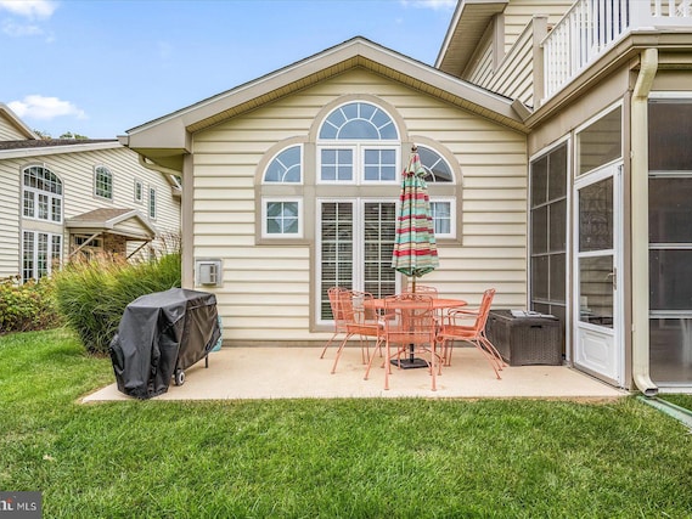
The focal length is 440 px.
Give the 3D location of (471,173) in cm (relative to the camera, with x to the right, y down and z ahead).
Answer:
(170, -117, 589)

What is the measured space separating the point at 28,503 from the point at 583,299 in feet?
15.3

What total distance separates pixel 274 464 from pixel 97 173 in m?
14.1

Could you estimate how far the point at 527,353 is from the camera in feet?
15.7

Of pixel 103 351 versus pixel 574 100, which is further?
pixel 103 351

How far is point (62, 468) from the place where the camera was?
7.96ft

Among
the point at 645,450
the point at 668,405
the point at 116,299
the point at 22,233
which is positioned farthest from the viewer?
the point at 22,233

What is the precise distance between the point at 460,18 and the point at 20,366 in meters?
8.31

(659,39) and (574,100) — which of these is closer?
(659,39)

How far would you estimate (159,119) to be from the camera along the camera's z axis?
5519 millimetres

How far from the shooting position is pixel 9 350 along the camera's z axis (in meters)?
5.79

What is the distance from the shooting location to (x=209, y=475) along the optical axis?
231 cm

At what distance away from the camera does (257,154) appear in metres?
5.89

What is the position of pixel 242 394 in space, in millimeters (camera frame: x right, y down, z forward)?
(-890, 1162, 3751)

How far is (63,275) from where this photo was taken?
18.7ft

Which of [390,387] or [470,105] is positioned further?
[470,105]

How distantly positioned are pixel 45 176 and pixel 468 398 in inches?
497

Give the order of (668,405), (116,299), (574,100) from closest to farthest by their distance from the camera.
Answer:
(668,405) → (574,100) → (116,299)

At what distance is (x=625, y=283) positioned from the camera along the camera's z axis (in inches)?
146

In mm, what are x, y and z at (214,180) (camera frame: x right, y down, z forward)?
(-1770, -1066, 5874)

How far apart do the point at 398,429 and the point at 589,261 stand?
274cm

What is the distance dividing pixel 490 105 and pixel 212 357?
469cm

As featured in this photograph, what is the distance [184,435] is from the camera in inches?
111
